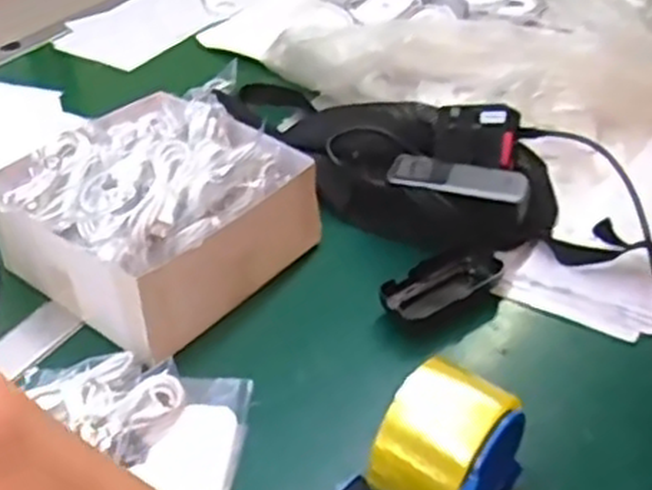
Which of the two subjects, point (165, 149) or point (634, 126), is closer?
point (165, 149)

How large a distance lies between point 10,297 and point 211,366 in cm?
19.5

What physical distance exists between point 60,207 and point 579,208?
47.2cm

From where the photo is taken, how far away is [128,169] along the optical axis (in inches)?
24.90

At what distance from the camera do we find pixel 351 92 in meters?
0.946

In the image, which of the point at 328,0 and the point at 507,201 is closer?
the point at 507,201

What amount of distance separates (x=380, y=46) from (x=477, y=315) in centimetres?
35.0

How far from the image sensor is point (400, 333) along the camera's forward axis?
0.647 metres

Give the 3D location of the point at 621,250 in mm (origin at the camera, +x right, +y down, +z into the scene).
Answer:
(254, 4, 694)

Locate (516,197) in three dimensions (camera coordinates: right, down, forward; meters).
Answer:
(0.171, -0.043, 0.721)

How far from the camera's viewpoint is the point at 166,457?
566mm

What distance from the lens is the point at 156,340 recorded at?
61.2cm

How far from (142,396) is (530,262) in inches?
13.75

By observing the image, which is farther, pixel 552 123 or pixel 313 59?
pixel 313 59

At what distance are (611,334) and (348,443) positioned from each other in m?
0.241

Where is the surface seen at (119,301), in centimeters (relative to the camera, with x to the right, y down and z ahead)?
(-15.4, 4.2, 60.9)

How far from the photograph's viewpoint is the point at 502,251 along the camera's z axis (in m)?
0.717

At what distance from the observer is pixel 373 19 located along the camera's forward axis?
0.993 meters

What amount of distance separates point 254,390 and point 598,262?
317 millimetres

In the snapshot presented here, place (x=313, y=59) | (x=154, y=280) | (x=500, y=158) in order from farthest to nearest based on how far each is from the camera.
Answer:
(x=313, y=59) > (x=500, y=158) > (x=154, y=280)

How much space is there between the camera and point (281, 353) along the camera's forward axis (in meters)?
0.650

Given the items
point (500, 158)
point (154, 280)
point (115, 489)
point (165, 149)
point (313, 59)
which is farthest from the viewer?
point (313, 59)

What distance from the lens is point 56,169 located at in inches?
27.06
